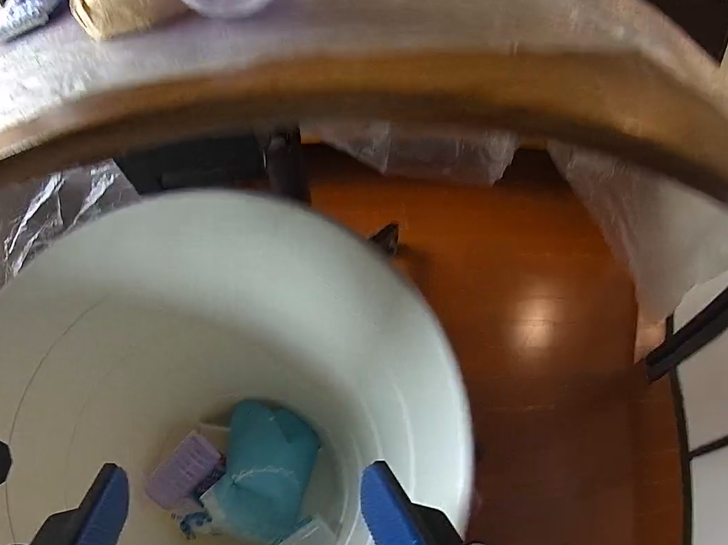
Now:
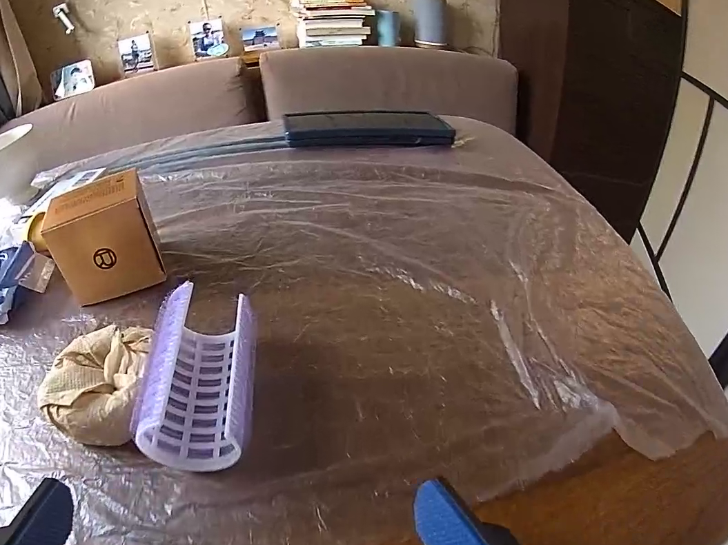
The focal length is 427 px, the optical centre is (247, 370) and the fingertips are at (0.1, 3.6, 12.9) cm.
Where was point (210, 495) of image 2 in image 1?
[251, 32]
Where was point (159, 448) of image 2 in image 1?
out of view
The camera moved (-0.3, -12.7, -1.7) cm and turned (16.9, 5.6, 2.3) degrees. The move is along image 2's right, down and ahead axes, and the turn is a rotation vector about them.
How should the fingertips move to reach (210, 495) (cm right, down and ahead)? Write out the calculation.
Same point in image 1: (251, 32)
Lens distortion: too large to triangulate
Estimated depth: about 15.8 cm
Right of the camera: about -1.4 cm
Down from the camera: about 4.8 cm
Offset = (right, down, depth) - fingertips = (-1.4, 4.8, 15.8) - (0.1, 3.6, 12.9) = (-1.5, 1.2, 2.9) cm
Between the fingers? no
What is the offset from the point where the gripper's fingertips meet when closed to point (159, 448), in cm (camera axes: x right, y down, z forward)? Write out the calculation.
Same point in image 1: out of view, so can't triangulate
Estimated depth: about 15.1 cm
Right of the camera: about -3.2 cm
Down from the camera: about 2.9 cm
Offset = (right, down, depth) - fingertips = (-3.2, 2.9, 15.1) - (0.1, 3.6, 12.9) = (-3.3, -0.7, 2.2) cm
Between the fingers? no
